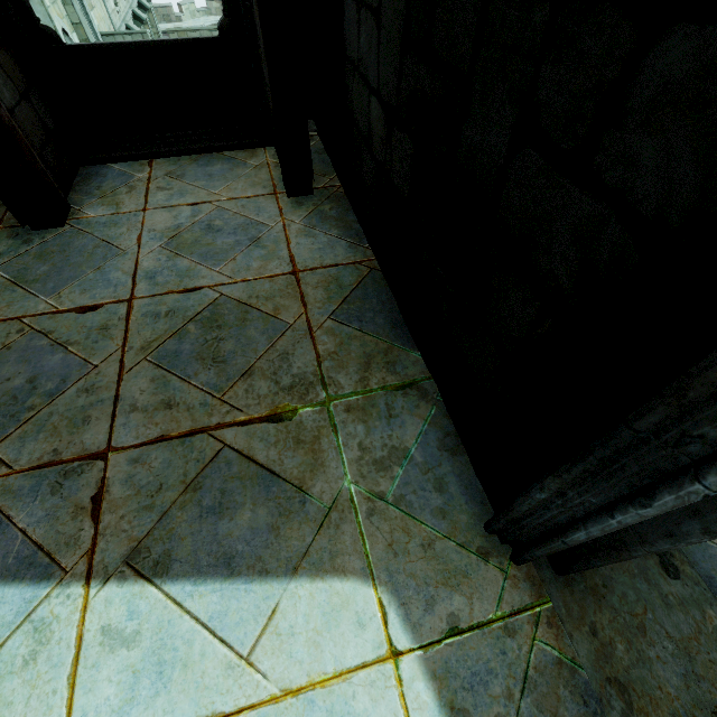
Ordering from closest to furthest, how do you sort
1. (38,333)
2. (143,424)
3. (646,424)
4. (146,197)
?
1. (646,424)
2. (143,424)
3. (38,333)
4. (146,197)

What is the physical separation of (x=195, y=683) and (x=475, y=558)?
1238 millimetres

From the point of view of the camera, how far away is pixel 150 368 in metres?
2.25

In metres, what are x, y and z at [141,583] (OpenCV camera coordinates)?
(-0.95, 0.98, 1.57)

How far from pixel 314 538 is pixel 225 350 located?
1.30 m

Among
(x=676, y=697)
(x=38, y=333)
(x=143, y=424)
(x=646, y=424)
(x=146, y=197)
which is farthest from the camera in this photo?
(x=146, y=197)

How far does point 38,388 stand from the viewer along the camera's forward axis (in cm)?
216

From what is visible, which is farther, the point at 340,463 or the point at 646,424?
the point at 340,463

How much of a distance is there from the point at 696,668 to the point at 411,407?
1.52 meters

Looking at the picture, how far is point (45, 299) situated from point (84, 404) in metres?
1.10

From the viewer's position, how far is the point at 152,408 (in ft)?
6.84

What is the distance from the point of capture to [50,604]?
1.52 meters

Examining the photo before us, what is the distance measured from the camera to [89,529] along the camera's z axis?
5.57 feet

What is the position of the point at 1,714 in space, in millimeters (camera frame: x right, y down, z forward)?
(-1315, 1311, 1321)

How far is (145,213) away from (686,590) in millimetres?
4429

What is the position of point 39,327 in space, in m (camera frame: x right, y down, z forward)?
(-2.17, -0.21, 2.44)

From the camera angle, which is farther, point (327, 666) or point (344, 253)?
point (344, 253)

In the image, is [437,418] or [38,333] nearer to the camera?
[437,418]

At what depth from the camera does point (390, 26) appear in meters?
1.78

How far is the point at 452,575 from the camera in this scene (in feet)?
5.25

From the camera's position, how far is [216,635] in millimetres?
1465

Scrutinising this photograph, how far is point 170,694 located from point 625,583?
74.6 inches

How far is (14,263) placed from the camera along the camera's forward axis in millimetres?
2836
